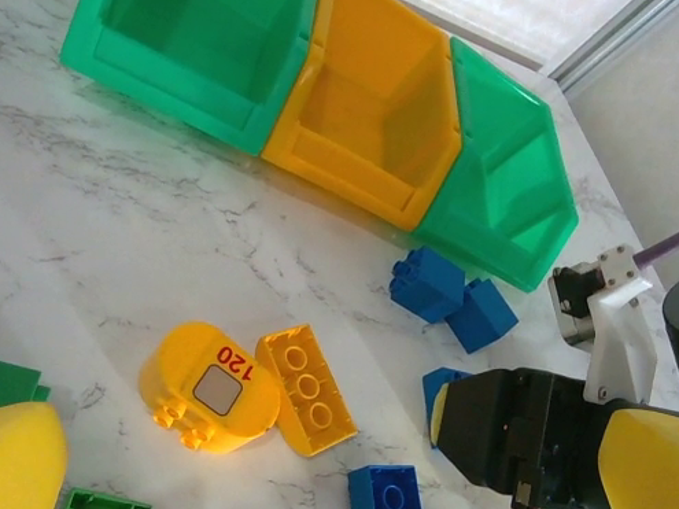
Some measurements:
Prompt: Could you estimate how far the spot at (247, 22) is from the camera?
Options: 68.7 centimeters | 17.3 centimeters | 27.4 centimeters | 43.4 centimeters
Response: 43.4 centimeters

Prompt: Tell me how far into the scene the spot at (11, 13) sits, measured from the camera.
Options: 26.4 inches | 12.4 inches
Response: 12.4 inches

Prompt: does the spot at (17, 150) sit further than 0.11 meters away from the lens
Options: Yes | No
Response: Yes

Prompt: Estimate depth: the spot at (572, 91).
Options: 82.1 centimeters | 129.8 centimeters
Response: 82.1 centimeters

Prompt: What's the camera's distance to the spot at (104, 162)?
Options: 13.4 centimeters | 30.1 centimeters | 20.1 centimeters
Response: 30.1 centimeters

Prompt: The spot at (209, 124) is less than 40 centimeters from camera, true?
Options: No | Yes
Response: Yes

